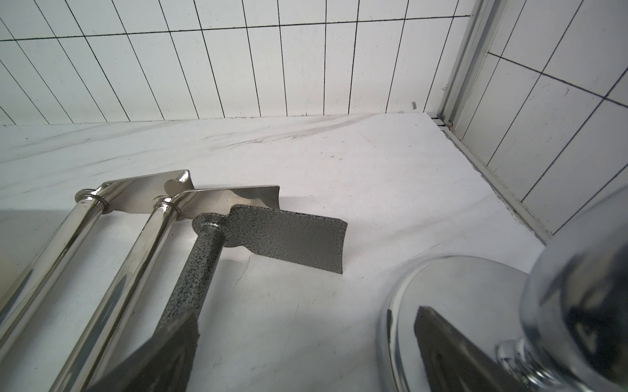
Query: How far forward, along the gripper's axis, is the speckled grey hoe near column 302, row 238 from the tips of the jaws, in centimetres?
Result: 7.9 centimeters.
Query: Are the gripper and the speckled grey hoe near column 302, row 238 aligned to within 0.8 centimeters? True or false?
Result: False.
